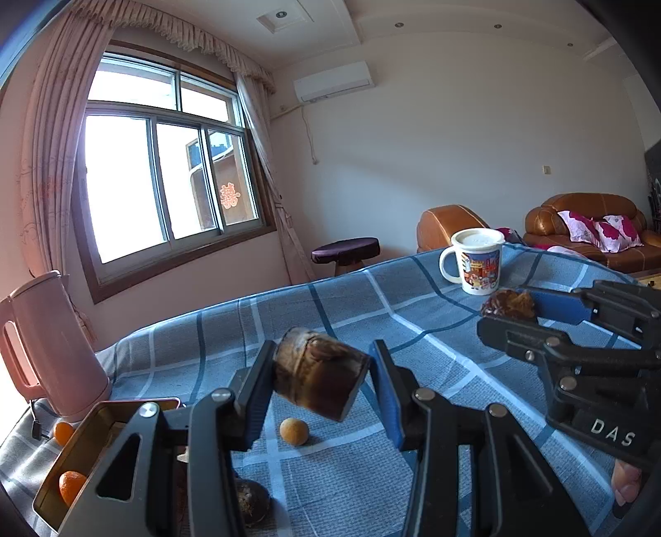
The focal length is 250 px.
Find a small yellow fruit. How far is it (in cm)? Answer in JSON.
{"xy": [294, 432], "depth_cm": 18.5}
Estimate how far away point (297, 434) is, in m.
0.185
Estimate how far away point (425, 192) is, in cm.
221.9
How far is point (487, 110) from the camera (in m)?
1.721
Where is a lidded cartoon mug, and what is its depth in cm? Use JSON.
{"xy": [474, 260], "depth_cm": 35.3}
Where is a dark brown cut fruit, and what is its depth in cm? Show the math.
Location: (320, 374)
Edge pixels: (275, 353), (358, 391)
Size in pixels = √((358 − 275)² + (391 − 353)²) = 91 px
True size ≈ 3.7 cm
Distance = focal length × true size / size in pixels = 250 × 3.7 / 91 = 10.2 cm
